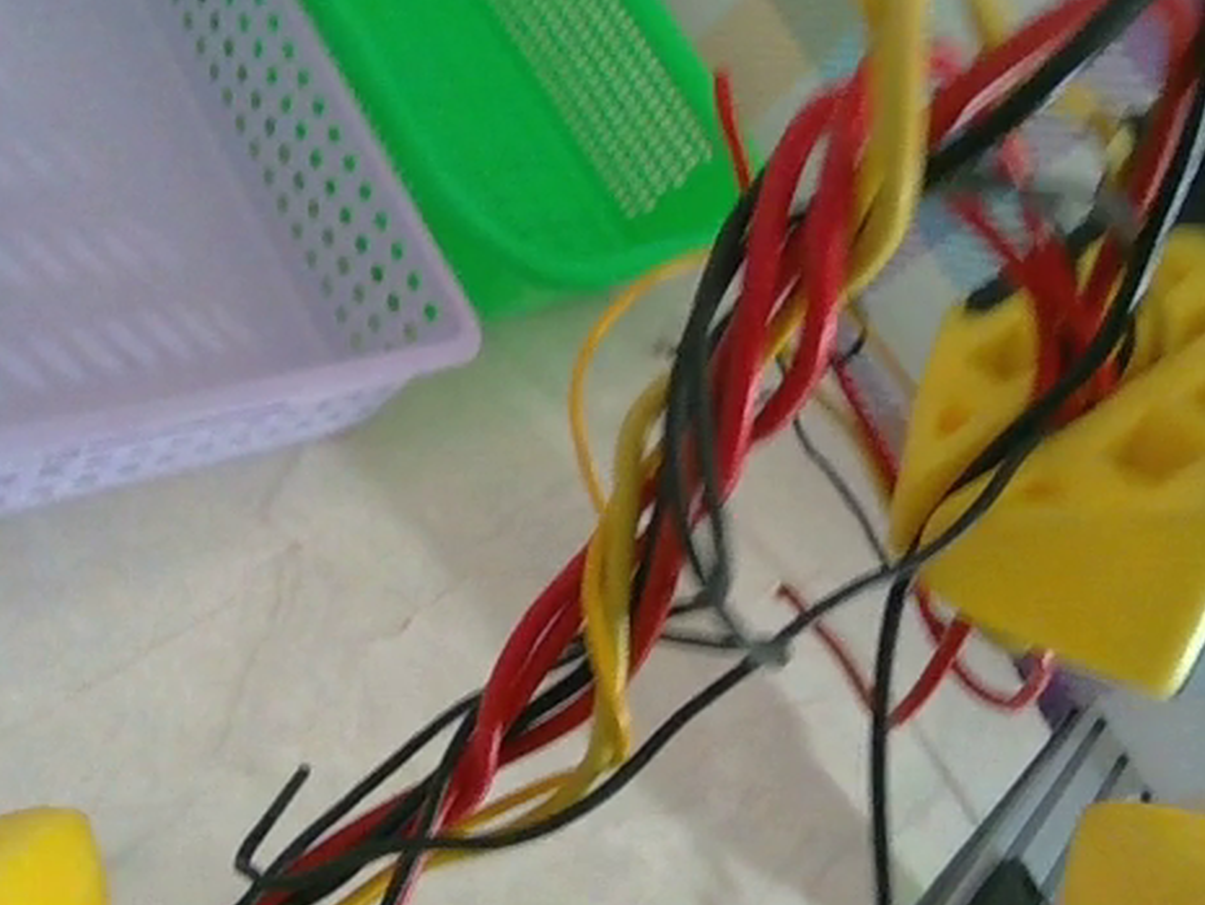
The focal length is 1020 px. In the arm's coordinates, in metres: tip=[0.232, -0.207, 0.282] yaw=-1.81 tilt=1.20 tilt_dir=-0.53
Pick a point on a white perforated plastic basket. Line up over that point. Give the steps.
White perforated plastic basket: at (97, 237)
Going straight down, the gripper lands: below the picture
Gap right in the picture: about -0.050 m
Gap up in the picture: about 0.294 m
Picture right, in the arm's axes = (cos(yaw), sin(yaw)) = (cos(-1.81), sin(-1.81)) = (-0.237, -0.972)
Picture up, in the arm's axes = (-sin(yaw), cos(yaw)) = (0.972, -0.237)
Move = gap right * picture right + gap up * picture up = -0.050 * (-0.237, -0.972) + 0.294 * (0.972, -0.237) = (0.298, -0.021) m
New position = tip + move = (0.232, -0.207) + (0.298, -0.021) = (0.530, -0.228) m
Length of the move = sqrt(0.298^2 + (-0.021)^2) = 0.299 m
Lined up already (within 0.02 m)? 0.299 >= 0.02, so no
